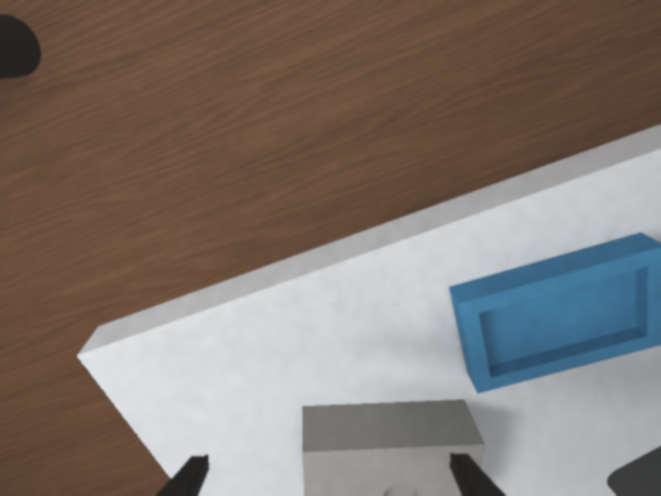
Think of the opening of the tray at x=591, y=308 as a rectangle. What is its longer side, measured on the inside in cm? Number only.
7.7
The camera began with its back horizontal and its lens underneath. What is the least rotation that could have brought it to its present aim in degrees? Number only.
25
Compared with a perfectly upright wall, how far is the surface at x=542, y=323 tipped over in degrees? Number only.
90
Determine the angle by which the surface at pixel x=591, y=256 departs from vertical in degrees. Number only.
0
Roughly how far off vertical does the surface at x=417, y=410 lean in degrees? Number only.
0
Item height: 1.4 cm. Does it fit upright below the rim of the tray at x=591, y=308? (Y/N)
N
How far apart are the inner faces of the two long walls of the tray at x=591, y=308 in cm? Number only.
4.0
